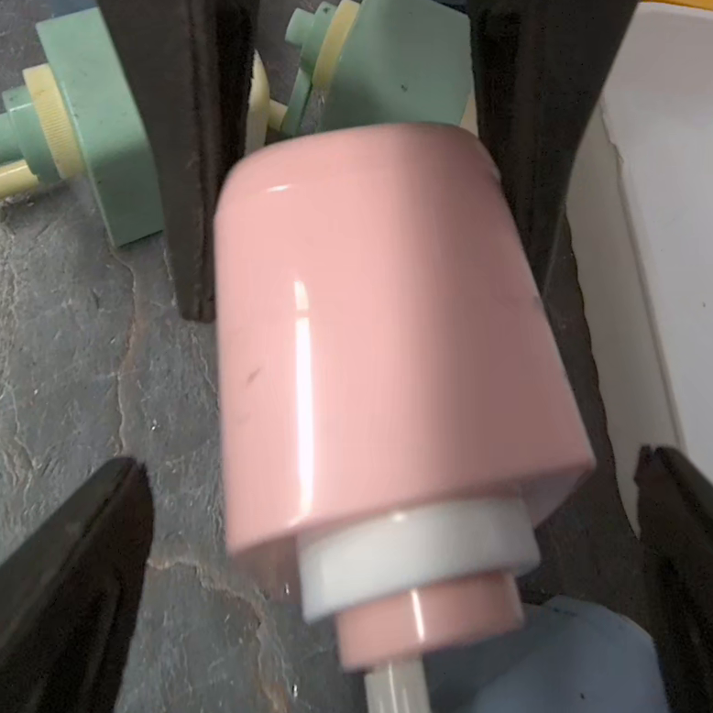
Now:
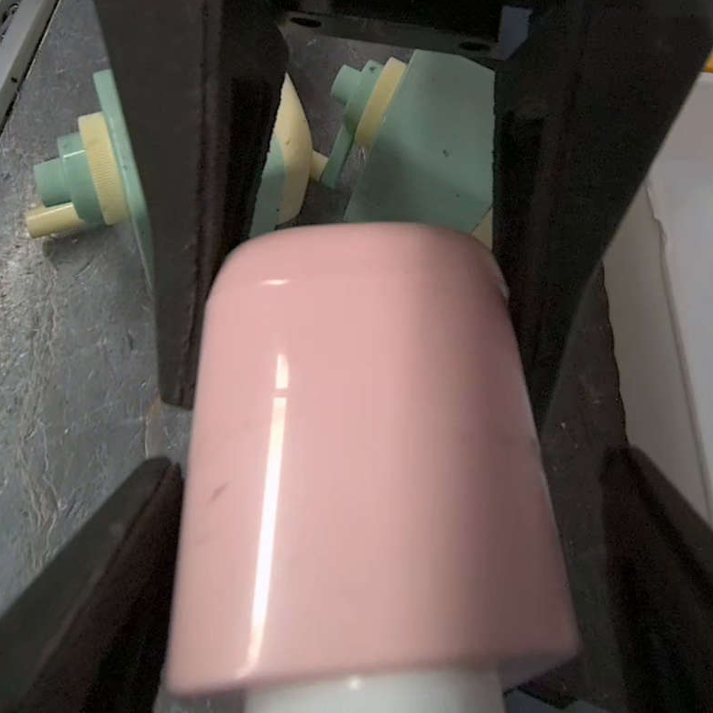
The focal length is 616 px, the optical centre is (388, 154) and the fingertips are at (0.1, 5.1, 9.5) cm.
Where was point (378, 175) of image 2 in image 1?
[338, 116]
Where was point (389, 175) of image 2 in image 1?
[350, 114]
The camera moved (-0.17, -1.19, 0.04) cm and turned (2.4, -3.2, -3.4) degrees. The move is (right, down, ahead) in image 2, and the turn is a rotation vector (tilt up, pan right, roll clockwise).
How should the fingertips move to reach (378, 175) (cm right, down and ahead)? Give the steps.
Match in image 1: (338, 116)
Lens distortion: small, but non-square pixels can throw off triangulation
Estimated depth ≈ 23.8 cm
Right of the camera = (x - centre x) × depth / focal length = (378 - 388) × 23.8 / 616 = -0.4 cm
Down from the camera = (y - centre y) × depth / focal length = (175 - 154) × 23.8 / 616 = 0.8 cm
From the fingertips = (right, down, depth) - fingertips = (-0.4, 0.8, 23.8) - (0.1, 5.1, 9.5) = (-0.5, -4.3, 14.3) cm
Would the fingertips close on that exact spot? no
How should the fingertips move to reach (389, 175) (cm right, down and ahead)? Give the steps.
Match in image 1: (350, 114)
Lens distortion: small, but non-square pixels can throw off triangulation
Estimated depth ≈ 23.5 cm
Right of the camera = (x - centre x) × depth / focal length = (389 - 388) × 23.5 / 616 = 0.0 cm
Down from the camera = (y - centre y) × depth / focal length = (175 - 154) × 23.5 / 616 = 0.8 cm
From the fingertips = (right, down, depth) - fingertips = (0.0, 0.8, 23.5) - (0.1, 5.1, 9.5) = (-0.1, -4.3, 14.0) cm
Would the fingertips close on that exact spot? no
